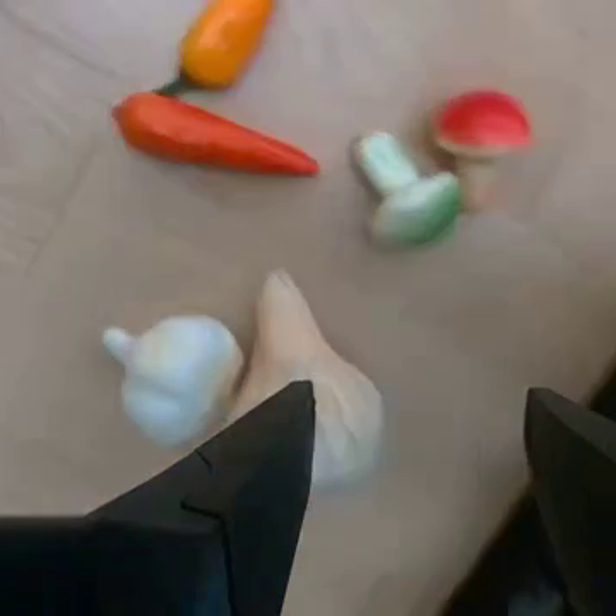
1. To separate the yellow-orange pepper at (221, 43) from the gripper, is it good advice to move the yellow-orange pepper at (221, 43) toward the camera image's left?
yes
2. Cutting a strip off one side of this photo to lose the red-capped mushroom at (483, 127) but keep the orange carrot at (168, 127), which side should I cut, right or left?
right
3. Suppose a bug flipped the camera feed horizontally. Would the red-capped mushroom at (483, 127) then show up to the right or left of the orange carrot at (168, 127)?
left
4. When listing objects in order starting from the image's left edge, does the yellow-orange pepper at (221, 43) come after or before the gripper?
before
